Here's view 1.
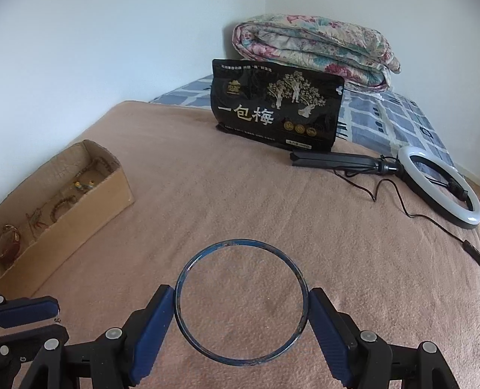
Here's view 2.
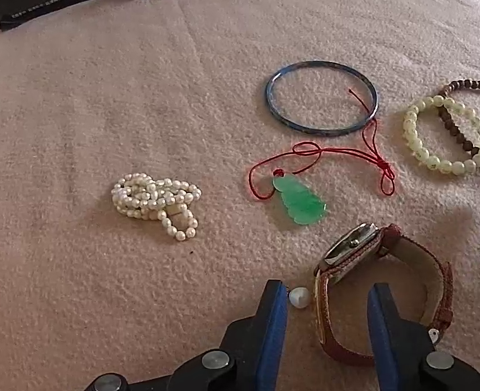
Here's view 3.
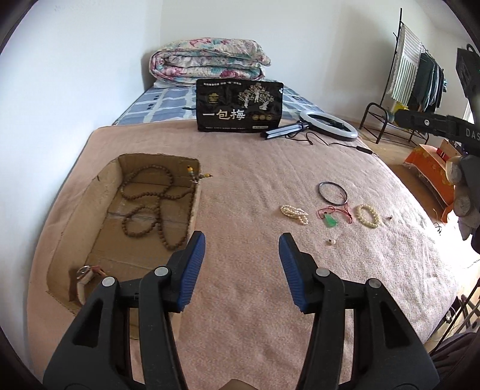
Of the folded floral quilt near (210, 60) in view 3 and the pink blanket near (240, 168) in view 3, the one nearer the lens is the pink blanket.
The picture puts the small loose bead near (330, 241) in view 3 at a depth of 11 inches.
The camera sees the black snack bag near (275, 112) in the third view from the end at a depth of 15 inches.
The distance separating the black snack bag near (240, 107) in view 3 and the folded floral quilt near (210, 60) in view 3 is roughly 28 inches.
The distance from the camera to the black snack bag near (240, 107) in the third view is 18 inches.
